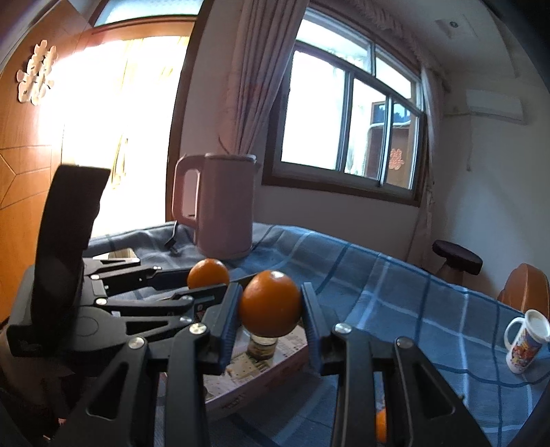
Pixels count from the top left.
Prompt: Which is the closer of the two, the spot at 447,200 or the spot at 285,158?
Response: the spot at 285,158

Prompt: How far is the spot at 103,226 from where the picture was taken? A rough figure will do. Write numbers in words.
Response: one hundred twenty-nine centimetres

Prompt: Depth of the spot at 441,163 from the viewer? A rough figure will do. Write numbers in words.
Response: one hundred seventy-two centimetres

